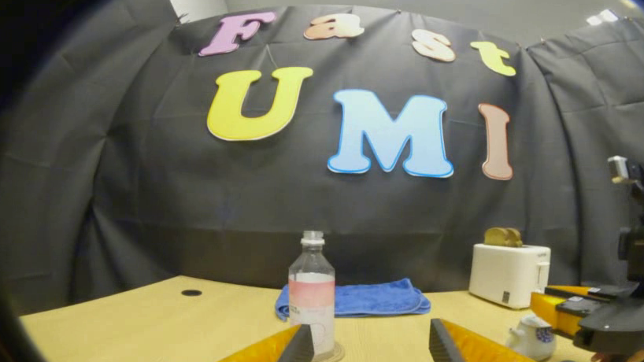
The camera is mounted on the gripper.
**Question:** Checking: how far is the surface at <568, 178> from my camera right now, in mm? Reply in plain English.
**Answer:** Relative to the camera, the surface at <568, 178> sits at a depth of 628 mm.

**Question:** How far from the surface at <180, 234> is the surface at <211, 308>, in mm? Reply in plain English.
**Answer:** Measured point to point, the surface at <211, 308> and the surface at <180, 234> are 327 mm apart.

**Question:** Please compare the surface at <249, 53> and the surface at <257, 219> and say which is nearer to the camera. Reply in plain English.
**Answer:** Depth-wise, of the surface at <249, 53> and the surface at <257, 219>, the nearer is the surface at <257, 219>.

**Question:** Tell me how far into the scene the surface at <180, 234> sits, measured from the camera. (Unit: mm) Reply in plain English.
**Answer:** Relative to the camera, the surface at <180, 234> sits at a depth of 702 mm.

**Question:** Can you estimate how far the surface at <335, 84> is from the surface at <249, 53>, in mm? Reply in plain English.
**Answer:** Measured in 3D, the distance from the surface at <249, 53> to the surface at <335, 84> is 412 mm.

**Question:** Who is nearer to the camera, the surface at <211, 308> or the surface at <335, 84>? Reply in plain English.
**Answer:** The nearer to the camera, of the surface at <211, 308> and the surface at <335, 84>, is the surface at <211, 308>.

